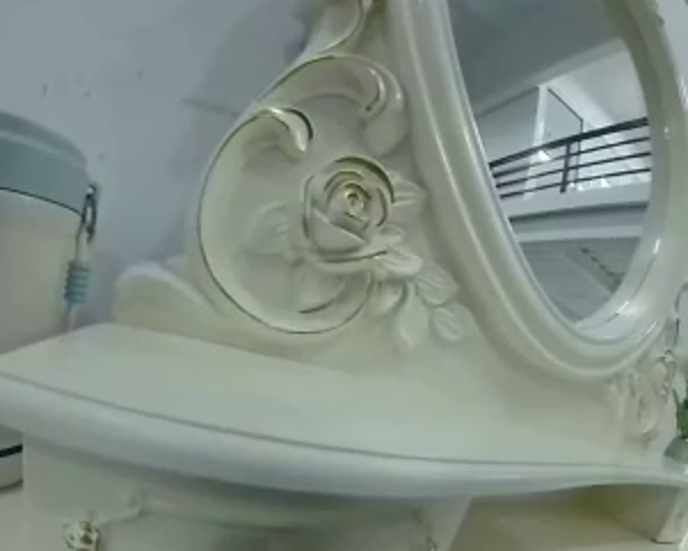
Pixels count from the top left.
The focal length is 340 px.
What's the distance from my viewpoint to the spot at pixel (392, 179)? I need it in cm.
Approximately 24 centimetres
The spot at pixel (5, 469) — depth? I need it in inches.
Approximately 4 inches
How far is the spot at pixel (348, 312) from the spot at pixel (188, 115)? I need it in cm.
Approximately 19 centimetres
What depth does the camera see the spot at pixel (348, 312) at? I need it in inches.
Approximately 9 inches
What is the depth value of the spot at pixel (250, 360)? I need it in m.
Approximately 0.18 metres
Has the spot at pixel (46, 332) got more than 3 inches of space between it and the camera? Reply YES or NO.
YES
